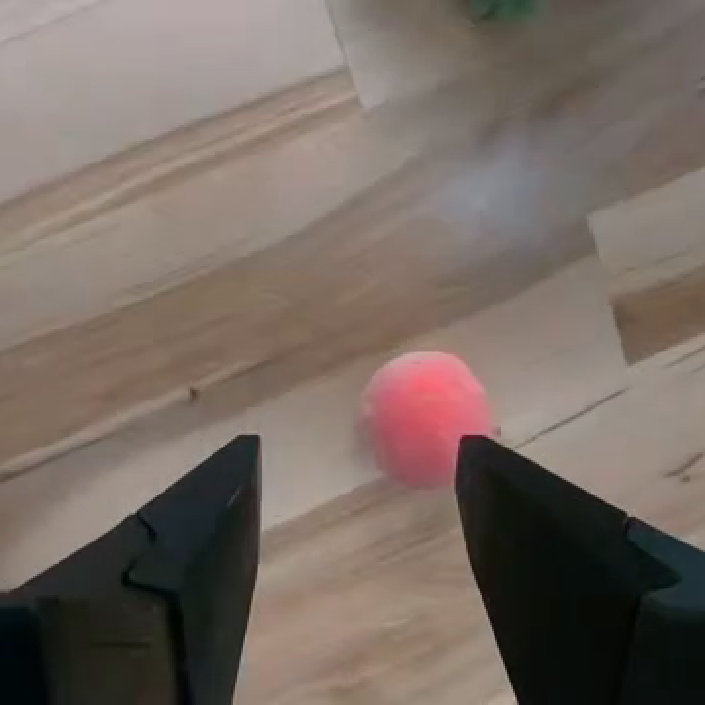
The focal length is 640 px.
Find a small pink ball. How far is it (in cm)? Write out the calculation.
Pixel: (427, 416)
Edge pixels: (378, 468), (469, 366)
Size in pixels = √((469 - 378)² + (468 - 366)²) = 137 px
Physical size ≈ 3.7 cm
Distance from the camera = focal length · physical size / size in pixels = 640 · 3.7 / 137 = 17.3 cm
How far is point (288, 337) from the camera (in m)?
0.160
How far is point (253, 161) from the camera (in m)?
0.149
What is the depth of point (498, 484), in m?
0.088
